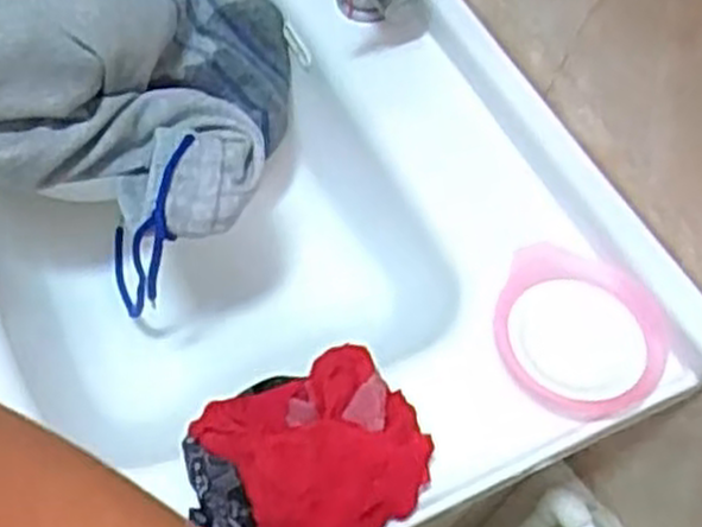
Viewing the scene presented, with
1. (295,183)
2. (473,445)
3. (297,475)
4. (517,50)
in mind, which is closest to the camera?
(297,475)

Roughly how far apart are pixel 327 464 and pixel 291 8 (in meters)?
0.445

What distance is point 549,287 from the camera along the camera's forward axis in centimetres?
67.2

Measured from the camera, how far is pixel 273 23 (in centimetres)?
81.7

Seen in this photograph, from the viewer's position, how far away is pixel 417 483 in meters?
0.595

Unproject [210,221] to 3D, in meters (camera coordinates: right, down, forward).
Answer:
(-0.096, -0.029, 0.638)

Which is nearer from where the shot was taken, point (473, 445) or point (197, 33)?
point (473, 445)

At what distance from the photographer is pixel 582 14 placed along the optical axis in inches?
26.65

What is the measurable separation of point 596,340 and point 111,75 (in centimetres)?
38.2

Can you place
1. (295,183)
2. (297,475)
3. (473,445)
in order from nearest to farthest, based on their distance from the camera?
(297,475), (473,445), (295,183)

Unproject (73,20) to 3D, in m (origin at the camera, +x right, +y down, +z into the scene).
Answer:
(-0.192, -0.167, 0.625)

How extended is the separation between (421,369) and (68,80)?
315mm

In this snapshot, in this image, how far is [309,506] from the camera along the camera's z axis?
558 millimetres

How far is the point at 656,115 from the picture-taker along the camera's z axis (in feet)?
2.116

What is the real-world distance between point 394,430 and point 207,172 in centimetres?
21.2

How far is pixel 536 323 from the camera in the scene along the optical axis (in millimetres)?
665

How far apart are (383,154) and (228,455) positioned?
321mm

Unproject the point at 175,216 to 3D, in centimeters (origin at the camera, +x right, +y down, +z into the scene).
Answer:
(-11.9, -3.2, 63.1)

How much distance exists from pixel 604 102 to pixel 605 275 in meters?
0.124

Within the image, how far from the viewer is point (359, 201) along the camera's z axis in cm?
82.3

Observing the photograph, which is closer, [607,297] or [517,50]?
[607,297]

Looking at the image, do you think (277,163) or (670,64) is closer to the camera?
(670,64)

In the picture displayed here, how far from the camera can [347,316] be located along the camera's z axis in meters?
0.785
